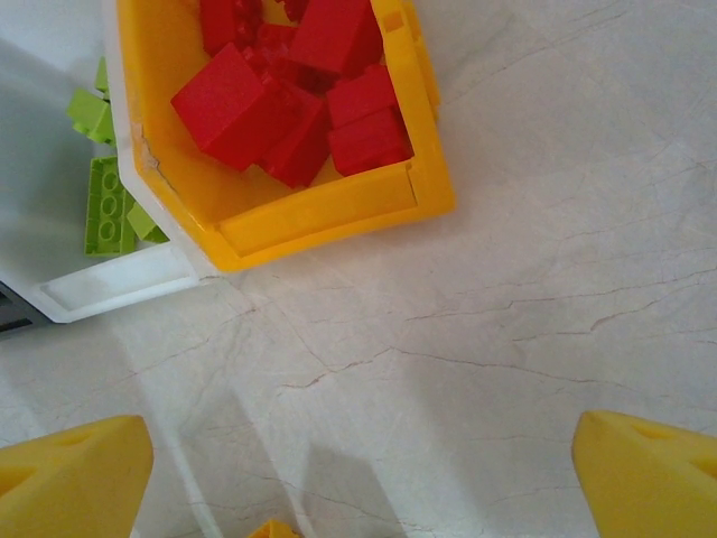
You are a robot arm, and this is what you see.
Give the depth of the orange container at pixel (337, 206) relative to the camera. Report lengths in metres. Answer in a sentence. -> Looking through the camera, the orange container at pixel (337, 206) is about 0.191 m away.
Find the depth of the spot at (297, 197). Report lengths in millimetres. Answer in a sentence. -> The camera sees the spot at (297, 197) at a depth of 191 mm.
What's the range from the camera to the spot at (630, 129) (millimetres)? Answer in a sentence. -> The estimated depth of the spot at (630, 129) from the camera is 189 mm.
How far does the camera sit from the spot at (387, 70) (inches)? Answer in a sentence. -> Relative to the camera, the spot at (387, 70) sits at a depth of 7.7 in.
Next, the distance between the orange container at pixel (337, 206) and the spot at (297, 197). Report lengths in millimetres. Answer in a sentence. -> The orange container at pixel (337, 206) and the spot at (297, 197) sit about 18 mm from each other.
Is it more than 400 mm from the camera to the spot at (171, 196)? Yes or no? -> No
